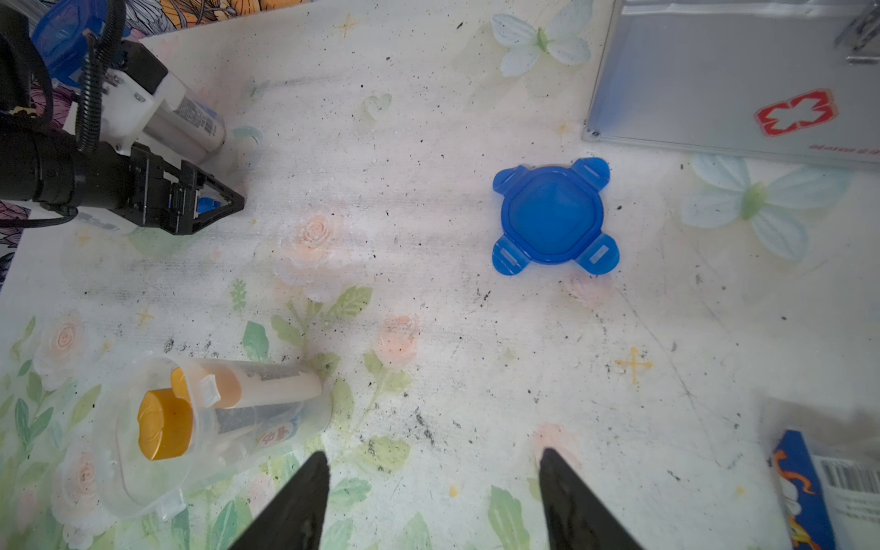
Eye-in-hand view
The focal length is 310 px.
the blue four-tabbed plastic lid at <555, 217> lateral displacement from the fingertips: 108 mm to the right
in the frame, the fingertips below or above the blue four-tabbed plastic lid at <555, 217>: below
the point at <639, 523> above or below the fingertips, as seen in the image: below
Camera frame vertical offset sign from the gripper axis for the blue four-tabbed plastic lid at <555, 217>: up
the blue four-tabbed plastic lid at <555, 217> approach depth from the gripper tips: 210 mm
